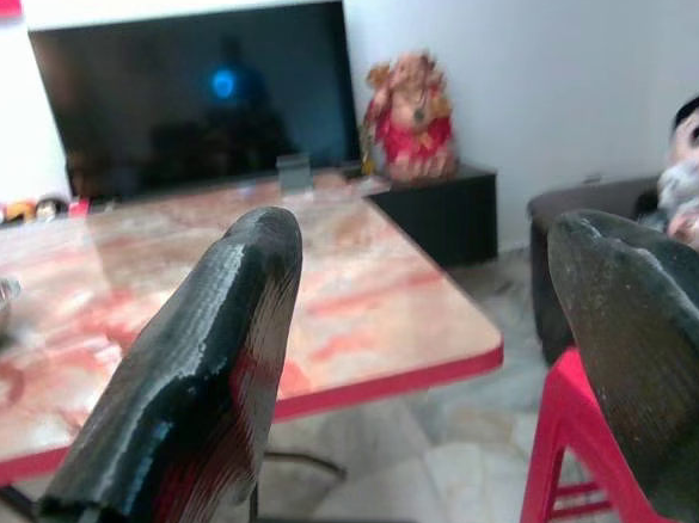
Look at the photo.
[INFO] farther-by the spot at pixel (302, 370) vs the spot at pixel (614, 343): 0.26 meters.
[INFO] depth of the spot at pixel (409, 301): 0.41 meters.
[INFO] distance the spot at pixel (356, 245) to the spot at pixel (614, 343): 0.49 meters.
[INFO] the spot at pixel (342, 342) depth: 0.36 meters.
